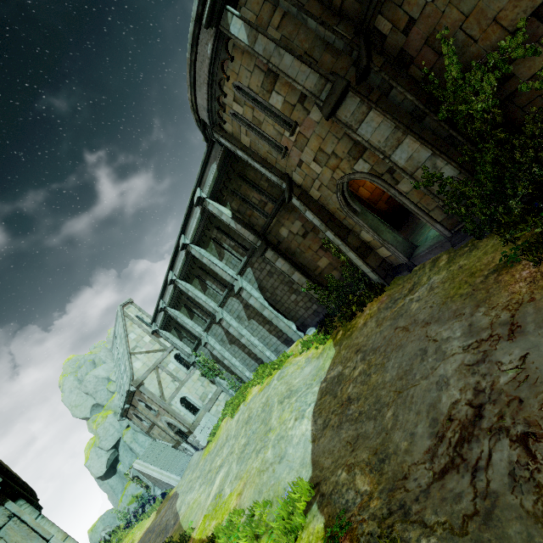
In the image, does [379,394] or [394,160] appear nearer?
[379,394]

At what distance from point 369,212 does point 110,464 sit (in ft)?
124

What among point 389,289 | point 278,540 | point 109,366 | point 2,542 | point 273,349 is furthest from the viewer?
point 109,366

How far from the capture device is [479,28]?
5391mm

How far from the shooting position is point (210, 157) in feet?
45.3

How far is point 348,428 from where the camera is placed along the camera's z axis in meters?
6.59

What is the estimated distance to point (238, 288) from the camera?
54.9 ft

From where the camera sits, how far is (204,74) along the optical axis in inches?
359

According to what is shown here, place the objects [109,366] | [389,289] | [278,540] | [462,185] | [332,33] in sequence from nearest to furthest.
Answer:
[278,540], [462,185], [332,33], [389,289], [109,366]

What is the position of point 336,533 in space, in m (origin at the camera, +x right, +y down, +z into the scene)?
(1.05, 4.23, 4.39)

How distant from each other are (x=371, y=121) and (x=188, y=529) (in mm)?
16638

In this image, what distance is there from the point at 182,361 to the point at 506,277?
3810 centimetres

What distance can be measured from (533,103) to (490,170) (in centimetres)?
137

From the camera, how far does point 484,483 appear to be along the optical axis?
11.0 feet

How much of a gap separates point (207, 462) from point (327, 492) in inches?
604

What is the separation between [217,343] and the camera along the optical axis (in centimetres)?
2184

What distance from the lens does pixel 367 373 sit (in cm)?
756

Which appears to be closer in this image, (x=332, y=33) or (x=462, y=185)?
(x=462, y=185)

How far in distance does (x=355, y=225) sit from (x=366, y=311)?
3428 mm

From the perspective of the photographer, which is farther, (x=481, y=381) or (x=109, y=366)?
(x=109, y=366)

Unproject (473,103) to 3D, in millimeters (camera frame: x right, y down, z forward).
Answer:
(4571, -3785, 6133)

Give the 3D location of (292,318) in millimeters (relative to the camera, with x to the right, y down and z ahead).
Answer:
(1276, 2892, 16672)

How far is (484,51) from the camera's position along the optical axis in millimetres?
5609
